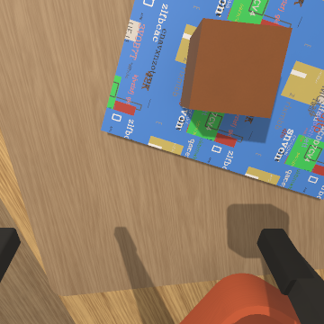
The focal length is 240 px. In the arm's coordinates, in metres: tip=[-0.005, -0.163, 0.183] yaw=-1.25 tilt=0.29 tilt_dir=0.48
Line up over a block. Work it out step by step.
Block: pixel (234, 67)
Where the gripper would land: (145, 168)
Gap right in the image ≈ 0.047 m
Gap up in the image ≈ 0.073 m
Image right, in the arm's axes = (cos(yaw), sin(yaw)) = (cos(-1.25), sin(-1.25)) = (0.315, -0.949)
Image up, in the arm's axes = (-sin(yaw), cos(yaw)) = (0.949, 0.315)
Move = gap right × image right + gap up × image up = 0.047 × (0.315, -0.949) + 0.073 × (0.949, 0.315) = (0.084, -0.022) m
New position = tip + move = (-0.005, -0.163) + (0.084, -0.022) = (0.079, -0.185) m
Distance to move = √(0.084² + (-0.022)²) = 0.087 m
Already lined up (within 0.02 m)? 0.087 ≥ 0.02, so no
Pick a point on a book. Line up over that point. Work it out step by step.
Book: pixel (308, 101)
Where the gripper would land: (145, 168)
Gap right in the image ≈ 0.115 m
Gap up in the image ≈ 0.055 m
Image right, in the arm's axes = (cos(yaw), sin(yaw)) = (cos(-1.25), sin(-1.25)) = (0.315, -0.949)
Image up, in the arm's axes = (-sin(yaw), cos(yaw)) = (0.949, 0.315)
Move = gap right × image right + gap up × image up = 0.115 × (0.315, -0.949) + 0.055 × (0.949, 0.315) = (0.088, -0.092) m
New position = tip + move = (-0.005, -0.163) + (0.088, -0.092) = (0.083, -0.255) m
Distance to move = √(0.088² + (-0.092)²) = 0.127 m
Already lined up (within 0.02 m)? 0.127 ≥ 0.02, so no
